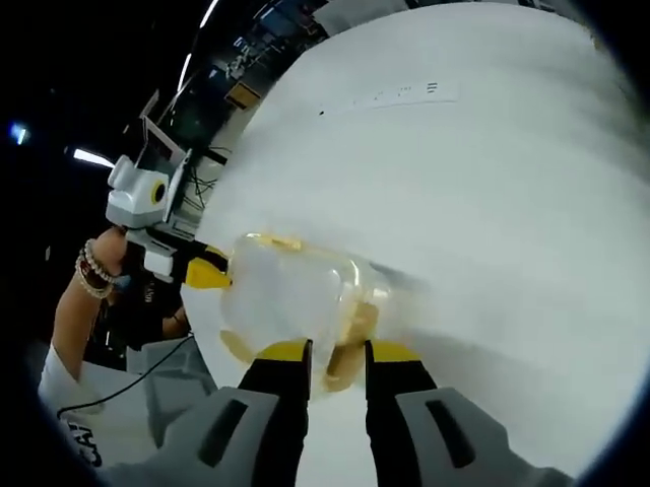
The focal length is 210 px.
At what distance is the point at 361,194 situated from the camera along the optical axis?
9.39 inches

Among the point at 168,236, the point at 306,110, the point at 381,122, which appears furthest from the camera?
the point at 306,110

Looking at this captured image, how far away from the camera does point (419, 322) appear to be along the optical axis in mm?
160

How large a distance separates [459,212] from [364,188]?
11.2cm

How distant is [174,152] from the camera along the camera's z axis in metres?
0.59

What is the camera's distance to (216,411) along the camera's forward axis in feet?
0.15

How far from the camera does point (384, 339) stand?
174 millimetres

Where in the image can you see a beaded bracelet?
[93, 272]

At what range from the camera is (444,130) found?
0.19 metres

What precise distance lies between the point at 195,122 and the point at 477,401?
20.166 feet

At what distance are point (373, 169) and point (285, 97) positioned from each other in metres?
0.51

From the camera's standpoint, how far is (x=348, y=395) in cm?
17.4

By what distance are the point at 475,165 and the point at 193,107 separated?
5.98m

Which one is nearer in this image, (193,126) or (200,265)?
(200,265)

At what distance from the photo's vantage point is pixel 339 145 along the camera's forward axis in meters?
0.29

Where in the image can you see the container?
(284, 292)

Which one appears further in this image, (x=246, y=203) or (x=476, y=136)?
(x=246, y=203)

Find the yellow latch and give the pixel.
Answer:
[352,323]

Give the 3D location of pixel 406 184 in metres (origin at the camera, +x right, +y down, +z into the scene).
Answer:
(0.075, -0.064, 0.205)

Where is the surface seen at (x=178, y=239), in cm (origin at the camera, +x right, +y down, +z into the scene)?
(-19.6, -0.8, 21.9)
